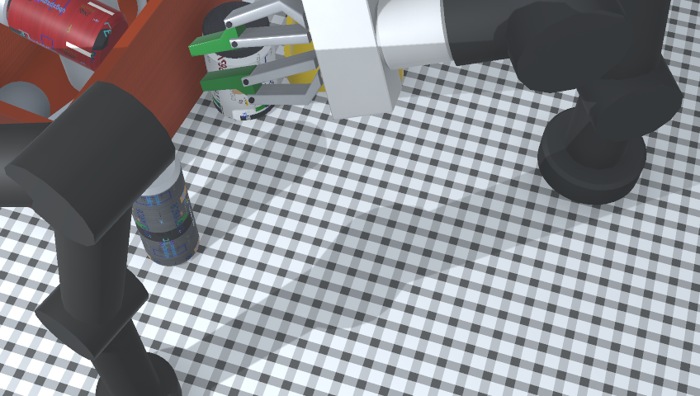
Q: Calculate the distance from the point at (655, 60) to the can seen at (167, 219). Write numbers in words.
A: Forty-four centimetres.
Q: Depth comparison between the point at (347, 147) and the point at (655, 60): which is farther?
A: The point at (347, 147).
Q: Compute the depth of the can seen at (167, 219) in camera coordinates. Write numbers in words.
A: Eighty-two centimetres.
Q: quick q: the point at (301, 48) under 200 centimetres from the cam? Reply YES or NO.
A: YES.
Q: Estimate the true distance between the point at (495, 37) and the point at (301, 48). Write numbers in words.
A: Forty-five centimetres.
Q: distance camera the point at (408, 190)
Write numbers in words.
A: Ninety-four centimetres.
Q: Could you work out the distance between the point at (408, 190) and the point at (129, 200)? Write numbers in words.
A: Fifty-four centimetres.
